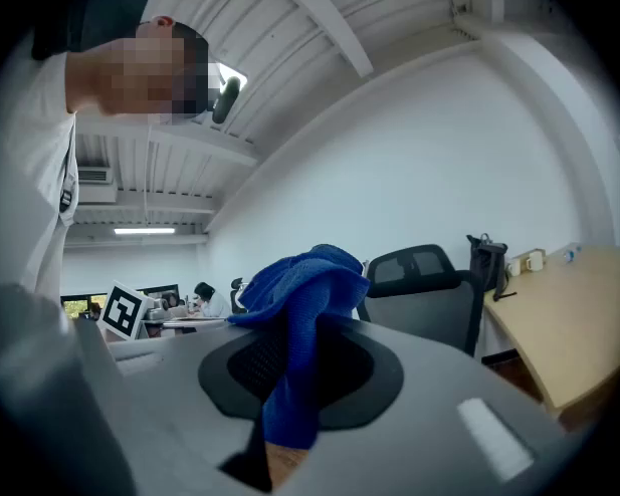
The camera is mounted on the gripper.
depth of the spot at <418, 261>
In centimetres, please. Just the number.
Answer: 44.6
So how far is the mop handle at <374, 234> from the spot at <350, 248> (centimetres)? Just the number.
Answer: Mop handle not visible.
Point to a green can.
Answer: Can't see any green can.
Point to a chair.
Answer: <418, 288>
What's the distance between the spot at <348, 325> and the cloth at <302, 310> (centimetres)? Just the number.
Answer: 3.0
